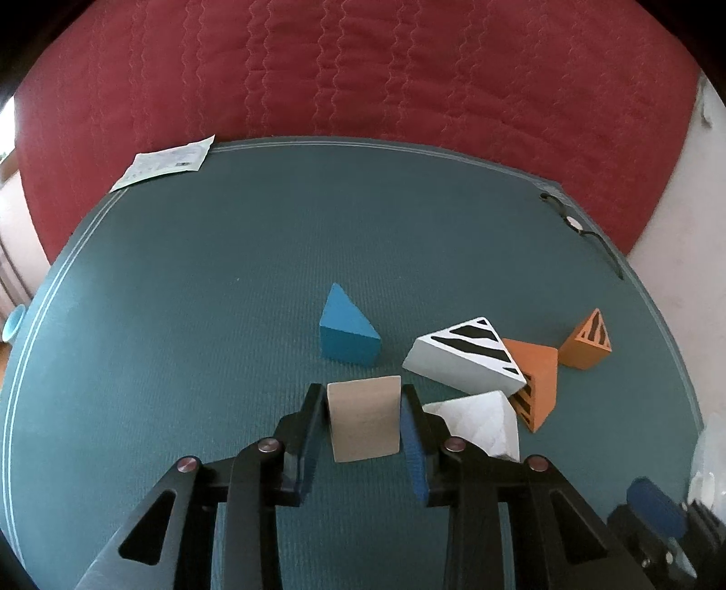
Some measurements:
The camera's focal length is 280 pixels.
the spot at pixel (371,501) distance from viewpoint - 10.2 centimetres.
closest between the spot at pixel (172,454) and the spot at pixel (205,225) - The spot at pixel (172,454).
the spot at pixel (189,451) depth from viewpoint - 10.1 centimetres.
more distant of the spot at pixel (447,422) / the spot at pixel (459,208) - The spot at pixel (459,208).
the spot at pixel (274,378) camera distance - 13.0 centimetres.
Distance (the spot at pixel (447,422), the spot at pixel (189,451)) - 11.9 centimetres.
